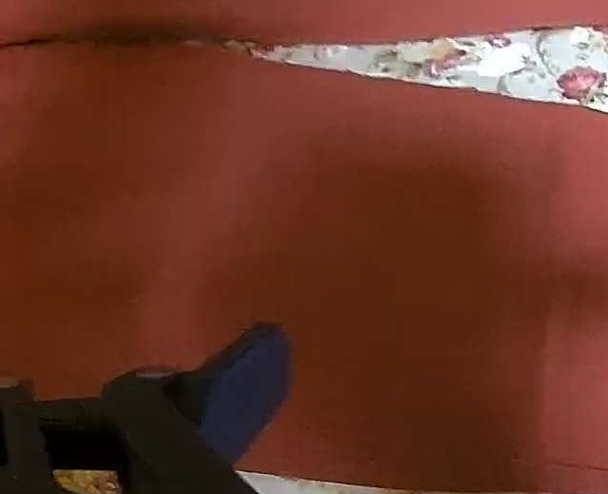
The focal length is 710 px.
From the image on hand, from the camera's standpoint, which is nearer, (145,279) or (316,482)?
(316,482)

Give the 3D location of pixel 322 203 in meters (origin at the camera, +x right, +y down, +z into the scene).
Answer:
(0.007, -0.017, 0.286)

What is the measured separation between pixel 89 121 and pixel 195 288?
11.9 cm

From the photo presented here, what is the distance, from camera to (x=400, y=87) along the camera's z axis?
0.32m

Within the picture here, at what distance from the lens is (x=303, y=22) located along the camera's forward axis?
0.36 meters

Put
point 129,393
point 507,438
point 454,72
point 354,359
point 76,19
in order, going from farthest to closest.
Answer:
1. point 76,19
2. point 454,72
3. point 354,359
4. point 507,438
5. point 129,393

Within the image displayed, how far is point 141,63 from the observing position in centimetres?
36.0

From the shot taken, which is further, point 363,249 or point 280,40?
point 280,40

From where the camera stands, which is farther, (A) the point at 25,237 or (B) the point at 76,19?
(B) the point at 76,19

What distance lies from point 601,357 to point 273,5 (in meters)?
0.26

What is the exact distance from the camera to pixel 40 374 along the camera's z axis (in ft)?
0.89

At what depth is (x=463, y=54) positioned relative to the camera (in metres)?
0.33

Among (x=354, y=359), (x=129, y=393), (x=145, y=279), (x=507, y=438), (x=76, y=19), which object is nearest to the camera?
(x=129, y=393)

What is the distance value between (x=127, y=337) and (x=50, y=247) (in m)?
0.06

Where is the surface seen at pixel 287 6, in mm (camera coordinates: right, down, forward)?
(-12, -130, 373)

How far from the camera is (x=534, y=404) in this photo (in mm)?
218

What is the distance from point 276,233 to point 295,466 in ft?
0.30

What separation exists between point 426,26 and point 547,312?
0.18m

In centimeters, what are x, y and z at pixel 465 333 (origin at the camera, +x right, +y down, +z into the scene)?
(5.4, 3.0, 23.8)

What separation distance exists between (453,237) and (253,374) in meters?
0.16

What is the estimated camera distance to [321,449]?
0.766 feet

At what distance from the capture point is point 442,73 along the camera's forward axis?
32.7 cm

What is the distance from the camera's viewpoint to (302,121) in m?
0.32
